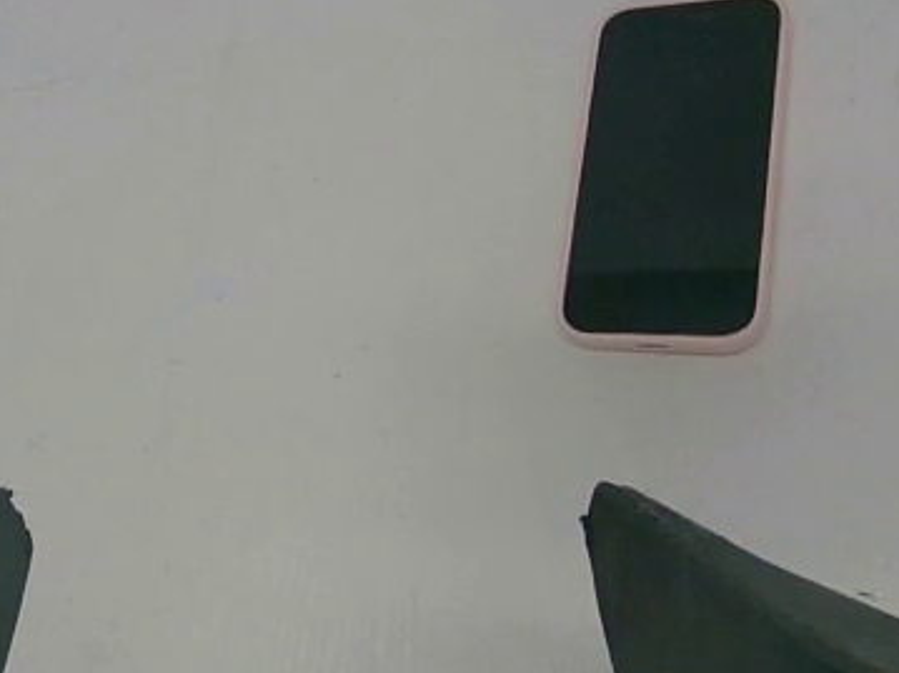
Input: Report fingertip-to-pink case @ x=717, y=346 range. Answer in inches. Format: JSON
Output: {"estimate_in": 10.0}
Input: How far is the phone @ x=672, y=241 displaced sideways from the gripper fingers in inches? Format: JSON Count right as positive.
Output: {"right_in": 5.3}
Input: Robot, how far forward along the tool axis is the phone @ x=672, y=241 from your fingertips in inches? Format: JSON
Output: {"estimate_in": 7.7}
